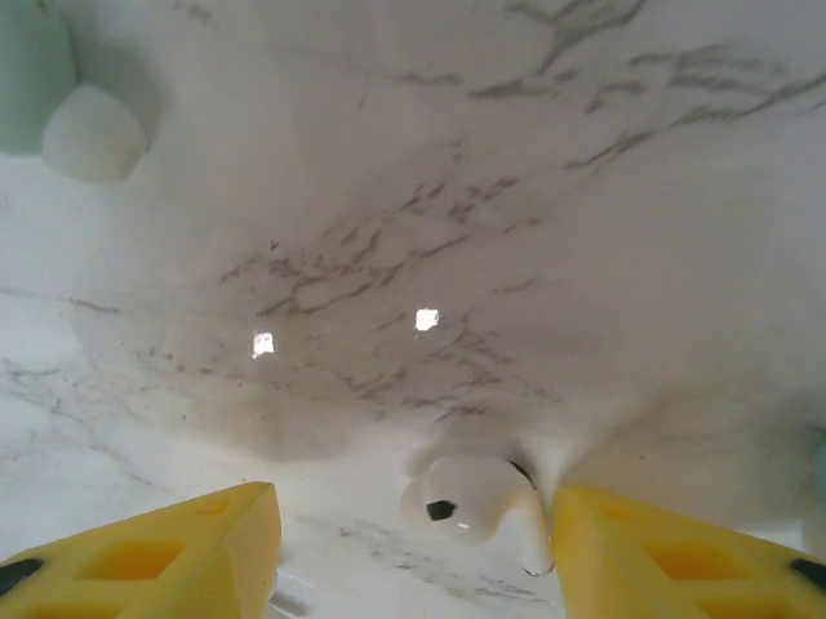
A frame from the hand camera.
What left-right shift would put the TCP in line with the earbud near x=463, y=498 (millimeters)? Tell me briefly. 8 millimeters right to line up with the earbud near x=463, y=498.
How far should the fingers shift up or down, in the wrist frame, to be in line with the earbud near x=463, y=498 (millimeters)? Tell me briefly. 9 millimeters up in the tool frame.
